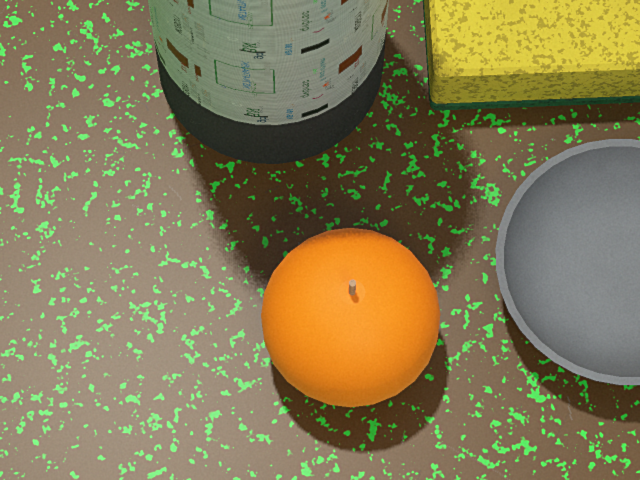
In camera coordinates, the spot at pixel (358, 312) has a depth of 82.1 cm.
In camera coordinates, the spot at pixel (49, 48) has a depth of 91.8 cm.
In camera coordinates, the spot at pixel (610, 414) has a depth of 87.1 cm.
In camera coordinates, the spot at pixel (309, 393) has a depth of 84.1 cm.
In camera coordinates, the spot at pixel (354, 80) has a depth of 86.0 cm.
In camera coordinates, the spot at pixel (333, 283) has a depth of 82.5 cm.
